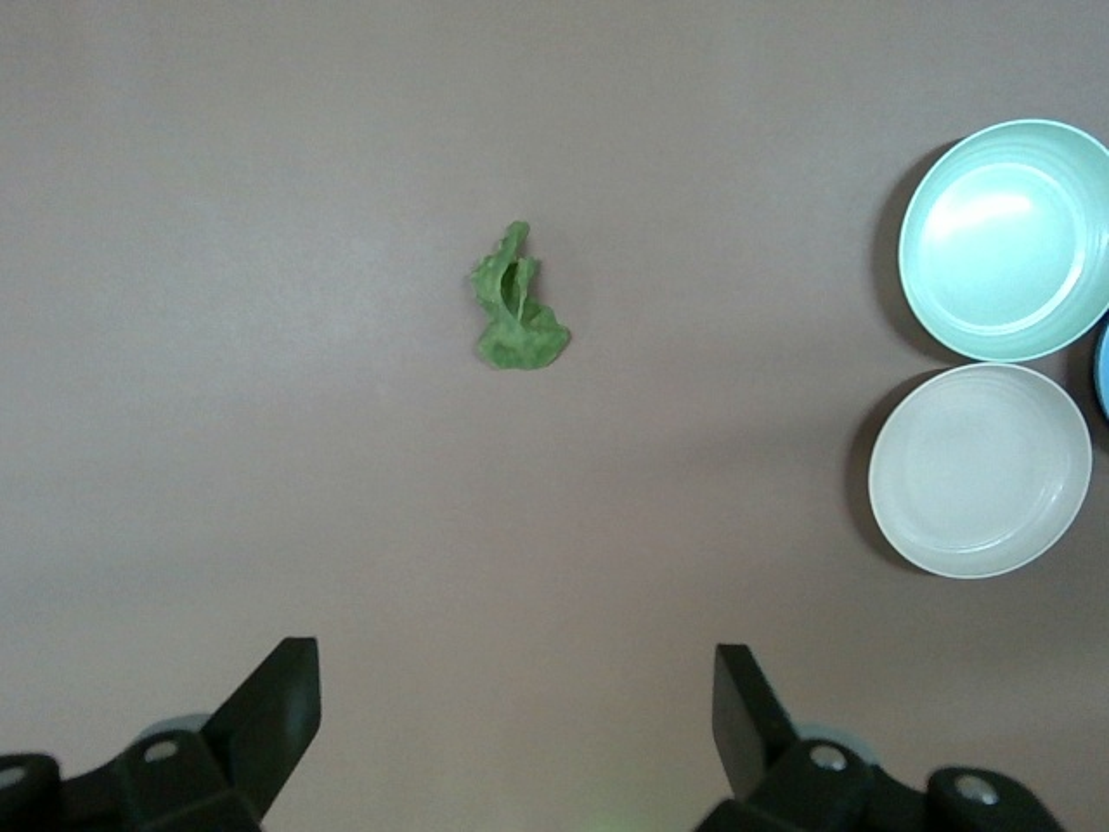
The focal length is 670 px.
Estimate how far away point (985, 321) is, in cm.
58.4
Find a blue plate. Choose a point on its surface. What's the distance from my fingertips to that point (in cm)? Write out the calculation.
Where the fingertips would meet: at (517, 677), depth ≈ 16.4 cm
Blue plate: at (1002, 255), depth ≈ 57.6 cm
Ahead = object depth - fingertip depth = 57.6 - 16.4 = 41.2 cm
Right of the fingertips ≈ 39.3 cm
Down from the fingertips ≈ -20.7 cm
Distance = √(ahead² + right² + down²) = √(41.2² + 39.3² + (-20.7)²) = 60.6 cm
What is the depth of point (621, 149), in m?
0.57
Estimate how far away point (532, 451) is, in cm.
61.4
